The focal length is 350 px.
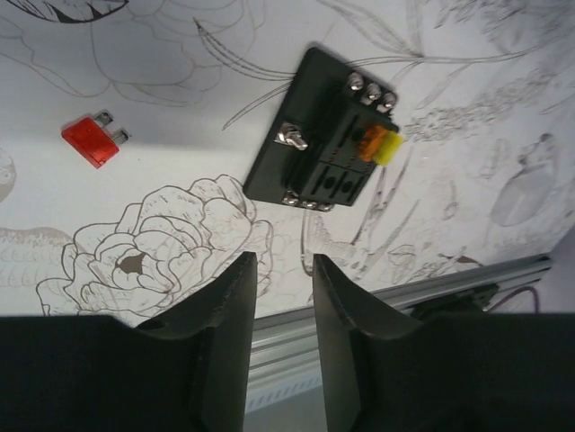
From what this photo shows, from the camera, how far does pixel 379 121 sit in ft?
0.626

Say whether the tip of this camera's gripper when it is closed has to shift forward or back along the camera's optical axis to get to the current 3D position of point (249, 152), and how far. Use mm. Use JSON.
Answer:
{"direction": "forward", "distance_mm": 37}

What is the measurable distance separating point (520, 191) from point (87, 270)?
16.36 inches

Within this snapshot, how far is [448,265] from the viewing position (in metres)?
0.417

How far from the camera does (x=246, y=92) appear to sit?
166 millimetres

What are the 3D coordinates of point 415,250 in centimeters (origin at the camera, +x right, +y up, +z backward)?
(12.8, -3.3, -35.2)

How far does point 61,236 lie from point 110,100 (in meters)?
0.070

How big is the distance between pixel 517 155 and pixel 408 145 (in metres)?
0.162

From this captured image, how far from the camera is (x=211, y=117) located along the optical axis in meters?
0.165

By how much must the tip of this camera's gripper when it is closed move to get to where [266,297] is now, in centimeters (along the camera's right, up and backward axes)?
(-1.1, -4.5, -12.6)

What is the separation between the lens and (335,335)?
0.241 ft

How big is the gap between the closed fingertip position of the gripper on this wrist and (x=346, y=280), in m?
0.048

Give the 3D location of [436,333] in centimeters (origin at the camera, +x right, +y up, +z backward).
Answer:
(1.4, -1.1, -3.3)

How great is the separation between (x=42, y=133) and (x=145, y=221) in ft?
0.203

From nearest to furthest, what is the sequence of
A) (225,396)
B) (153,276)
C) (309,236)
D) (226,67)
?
1. (225,396)
2. (226,67)
3. (153,276)
4. (309,236)

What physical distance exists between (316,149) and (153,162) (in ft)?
0.270

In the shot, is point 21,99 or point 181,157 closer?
point 21,99

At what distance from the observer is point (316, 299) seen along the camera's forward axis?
125 mm

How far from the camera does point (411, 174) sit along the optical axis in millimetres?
269

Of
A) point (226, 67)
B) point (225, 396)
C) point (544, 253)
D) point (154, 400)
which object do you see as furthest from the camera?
point (544, 253)

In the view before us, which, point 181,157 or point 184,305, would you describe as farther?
point 181,157

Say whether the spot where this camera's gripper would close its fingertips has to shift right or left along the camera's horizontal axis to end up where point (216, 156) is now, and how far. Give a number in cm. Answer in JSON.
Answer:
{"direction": "left", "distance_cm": 3.0}

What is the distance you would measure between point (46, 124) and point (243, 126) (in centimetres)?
8.3

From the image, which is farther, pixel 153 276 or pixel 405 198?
pixel 405 198

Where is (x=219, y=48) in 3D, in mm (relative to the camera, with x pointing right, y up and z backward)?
(-29, 71, -148)

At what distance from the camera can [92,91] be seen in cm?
13.5

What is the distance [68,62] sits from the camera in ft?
0.414
